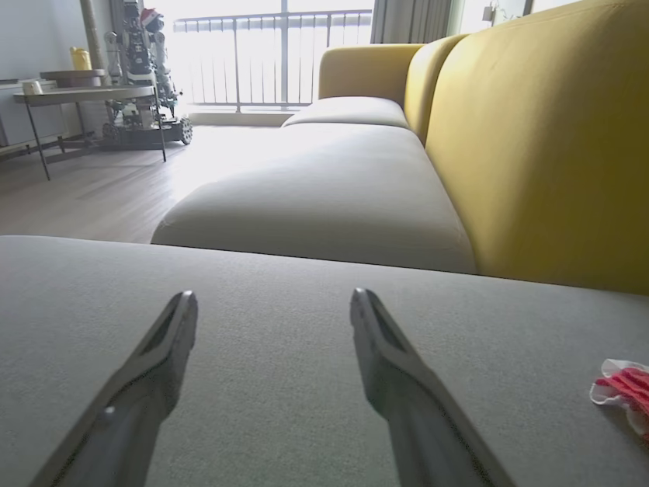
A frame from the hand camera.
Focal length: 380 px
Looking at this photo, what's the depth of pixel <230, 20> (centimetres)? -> 332.1 centimeters
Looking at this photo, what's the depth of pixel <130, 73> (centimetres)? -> 244.0 centimeters
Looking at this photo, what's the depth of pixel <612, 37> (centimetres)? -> 43.6 centimeters
